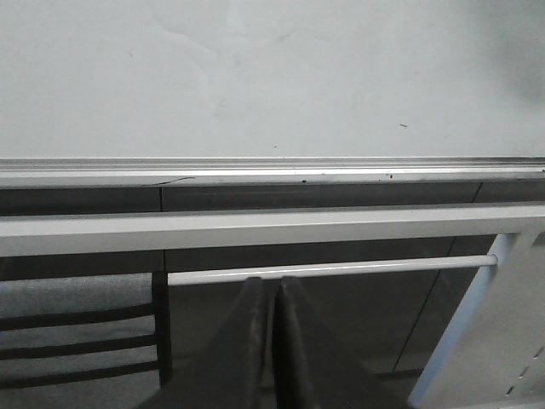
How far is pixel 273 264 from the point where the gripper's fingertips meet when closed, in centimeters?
23.1

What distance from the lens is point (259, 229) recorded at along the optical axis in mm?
304

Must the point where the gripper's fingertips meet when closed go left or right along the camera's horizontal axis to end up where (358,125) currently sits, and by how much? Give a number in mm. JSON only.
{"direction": "right", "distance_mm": 55}

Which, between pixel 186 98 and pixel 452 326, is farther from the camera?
pixel 452 326

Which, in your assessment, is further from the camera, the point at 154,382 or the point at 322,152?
the point at 154,382

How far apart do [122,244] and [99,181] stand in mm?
52

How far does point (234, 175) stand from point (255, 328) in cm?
19.3

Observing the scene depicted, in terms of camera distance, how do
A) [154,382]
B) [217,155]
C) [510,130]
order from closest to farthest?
[217,155] → [510,130] → [154,382]

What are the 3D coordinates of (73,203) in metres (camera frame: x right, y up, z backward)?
(-0.130, -0.010, -0.276)

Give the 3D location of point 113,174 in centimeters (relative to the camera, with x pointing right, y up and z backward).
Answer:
(-9.8, 0.8, -25.8)

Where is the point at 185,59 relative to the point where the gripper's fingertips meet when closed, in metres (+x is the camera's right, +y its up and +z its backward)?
(-0.047, 0.102, -0.111)

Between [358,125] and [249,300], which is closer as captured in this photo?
[249,300]

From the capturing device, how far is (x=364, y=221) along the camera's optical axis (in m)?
0.320

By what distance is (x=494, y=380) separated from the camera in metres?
0.549

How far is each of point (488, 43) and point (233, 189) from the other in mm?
182

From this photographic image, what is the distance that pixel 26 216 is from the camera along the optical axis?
0.916ft

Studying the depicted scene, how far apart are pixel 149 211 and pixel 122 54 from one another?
0.114m

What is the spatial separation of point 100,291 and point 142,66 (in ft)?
0.590

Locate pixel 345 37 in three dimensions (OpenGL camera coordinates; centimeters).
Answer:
(4.0, 8.4, -23.5)

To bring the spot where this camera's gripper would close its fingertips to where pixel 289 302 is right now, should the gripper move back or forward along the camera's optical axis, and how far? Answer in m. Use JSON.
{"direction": "back", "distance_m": 0.020}

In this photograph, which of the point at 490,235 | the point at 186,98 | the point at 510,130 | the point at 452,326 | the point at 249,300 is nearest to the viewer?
the point at 249,300

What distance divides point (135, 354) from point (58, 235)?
14.7 cm

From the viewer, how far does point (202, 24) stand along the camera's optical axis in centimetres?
21.8

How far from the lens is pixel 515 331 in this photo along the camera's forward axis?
1.583 feet

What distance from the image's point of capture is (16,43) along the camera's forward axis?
0.686 ft

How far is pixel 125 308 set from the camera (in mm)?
330

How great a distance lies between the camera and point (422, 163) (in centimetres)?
29.9
